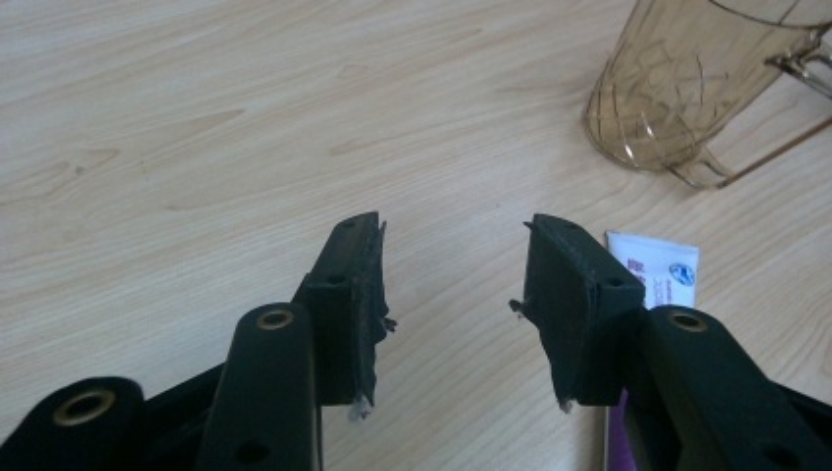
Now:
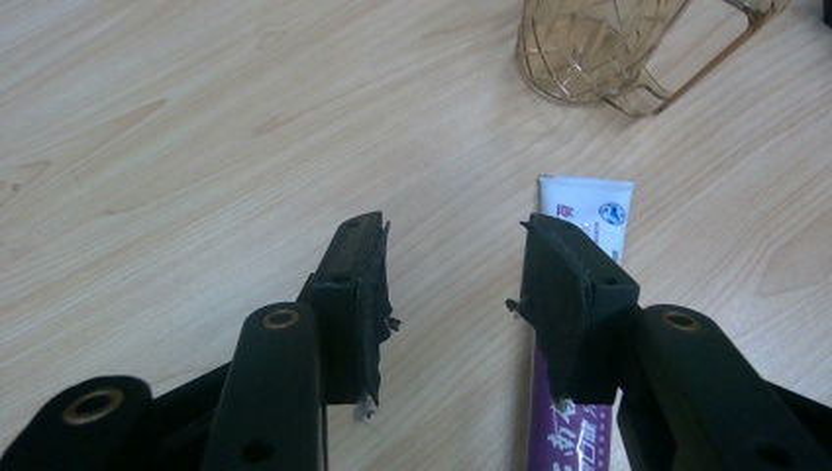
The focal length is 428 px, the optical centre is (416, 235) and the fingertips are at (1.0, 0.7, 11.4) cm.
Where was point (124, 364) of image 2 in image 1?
[166, 364]
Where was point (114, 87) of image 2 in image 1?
[195, 91]
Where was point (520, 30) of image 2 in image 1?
[591, 97]
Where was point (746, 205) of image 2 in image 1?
[803, 284]
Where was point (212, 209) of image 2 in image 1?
[281, 218]
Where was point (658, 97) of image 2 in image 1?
[718, 173]
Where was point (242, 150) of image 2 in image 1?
[316, 166]
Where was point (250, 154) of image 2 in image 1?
[323, 171]
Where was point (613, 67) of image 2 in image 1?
[682, 140]
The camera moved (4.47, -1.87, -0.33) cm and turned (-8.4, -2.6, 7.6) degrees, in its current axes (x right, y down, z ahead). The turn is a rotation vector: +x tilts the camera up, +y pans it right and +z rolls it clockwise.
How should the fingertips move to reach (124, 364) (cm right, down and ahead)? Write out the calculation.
In image 1: (166, 364)
Lens distortion: small
Without the rotation = (166, 364) rotated by (8.4, 2.6, -7.6) degrees = (214, 324)
Disparity in x = 214 - 124 = 90 px
Pixels from centre = 214 - 416 = -202 px
Depth = (focal length × move right - pixels from centre × move ahead) / disparity = (428 × 4.47 - (-202) × (-0.33)) / 90 = (1913.16 - 66.66) / 90 = 1846.5 / 90 = 20.5 cm
Right of the camera ≈ -14.2 cm
Down from the camera ≈ 6.2 cm
Offset = (right, down, depth) - fingertips = (-14.2, 6.2, 20.5) - (1.0, 0.7, 11.4) = (-15.2, 5.5, 9.1) cm
Between the fingers? no
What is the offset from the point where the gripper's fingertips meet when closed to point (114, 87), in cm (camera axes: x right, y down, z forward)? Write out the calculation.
In image 1: (195, 91)
Lens distortion: small
Without the rotation = (195, 91) rotated by (8.4, 2.6, -7.6) degrees = (186, 53)
Disparity in x = 186 - 114 = 72 px
Pixels from centre = 186 - 416 = -230 px
Depth = (focal length × move right - pixels from centre × move ahead) / disparity = (428 × 4.47 - (-230) × (-0.33)) / 72 = (1913.16 - 75.9) / 72 = 1837.26 / 72 = 25.5 cm
Right of the camera ≈ -18.2 cm
Down from the camera ≈ -8.9 cm
Offset = (right, down, depth) - fingertips = (-18.2, -8.9, 25.5) - (1.0, 0.7, 11.4) = (-19.2, -9.6, 14.1) cm
Between the fingers? no
